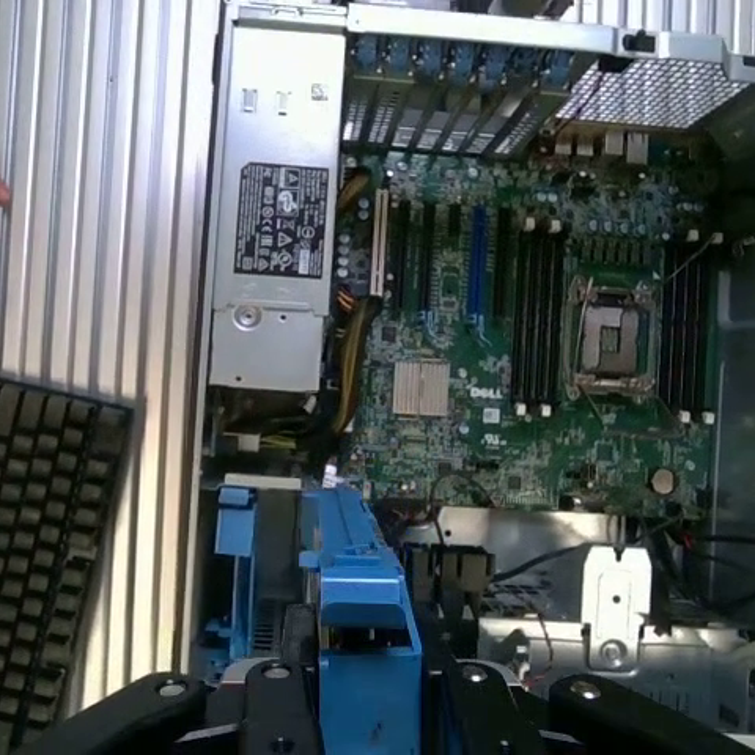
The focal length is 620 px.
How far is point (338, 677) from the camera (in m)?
0.105
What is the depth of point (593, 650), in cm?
41.6
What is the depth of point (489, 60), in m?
0.375
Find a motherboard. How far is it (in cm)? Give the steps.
Position in the image: (540, 362)
Endpoints: (526, 162), (526, 508)
Apparent size = 508 − 162 = 346 px
Physical size ≈ 28.4 cm
Depth = focal length × physical size / apparent size = 620 × 28.4 / 346 = 50.9 cm
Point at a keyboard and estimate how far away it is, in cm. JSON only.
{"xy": [33, 494], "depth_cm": 47.0}
